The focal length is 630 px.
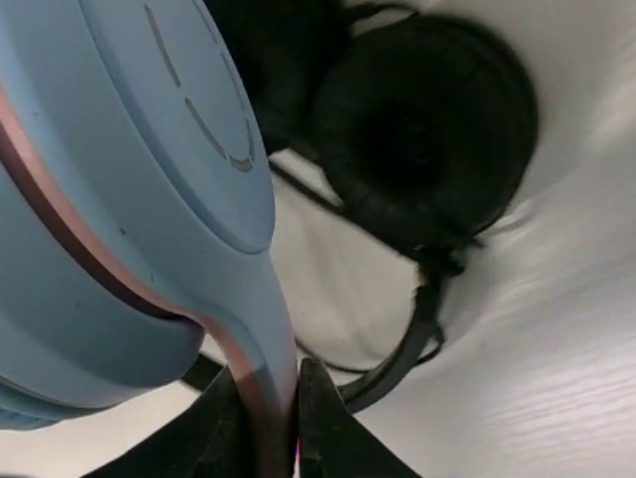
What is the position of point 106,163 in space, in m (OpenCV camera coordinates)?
(-0.026, -0.009, 0.078)

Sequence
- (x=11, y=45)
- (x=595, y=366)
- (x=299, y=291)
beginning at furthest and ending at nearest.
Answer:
(x=299, y=291), (x=595, y=366), (x=11, y=45)

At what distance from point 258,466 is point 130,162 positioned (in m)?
0.058

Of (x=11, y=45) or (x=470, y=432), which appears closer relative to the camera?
(x=11, y=45)

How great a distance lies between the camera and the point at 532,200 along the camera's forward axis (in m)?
0.211

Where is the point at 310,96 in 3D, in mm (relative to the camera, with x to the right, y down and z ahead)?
(-2, -45, 204)

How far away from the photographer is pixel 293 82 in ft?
0.661

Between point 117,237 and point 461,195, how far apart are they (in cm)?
12.7

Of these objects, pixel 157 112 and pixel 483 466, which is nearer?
pixel 157 112

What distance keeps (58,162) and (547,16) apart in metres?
0.166

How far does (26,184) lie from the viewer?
0.074 meters

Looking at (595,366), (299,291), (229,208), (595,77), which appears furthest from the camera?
(299,291)

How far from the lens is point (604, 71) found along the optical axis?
0.189 m

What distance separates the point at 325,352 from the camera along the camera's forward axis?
0.906 ft

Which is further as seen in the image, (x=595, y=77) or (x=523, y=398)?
(x=523, y=398)

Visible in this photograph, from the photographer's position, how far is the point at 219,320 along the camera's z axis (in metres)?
0.096

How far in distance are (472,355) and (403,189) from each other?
8.0 cm

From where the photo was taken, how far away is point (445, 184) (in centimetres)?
18.7

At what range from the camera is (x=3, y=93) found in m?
0.072

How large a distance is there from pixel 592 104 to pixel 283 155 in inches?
4.55

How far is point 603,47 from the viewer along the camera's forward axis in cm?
18.8

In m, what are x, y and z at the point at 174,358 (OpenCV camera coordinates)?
(-0.023, 0.019, 0.097)
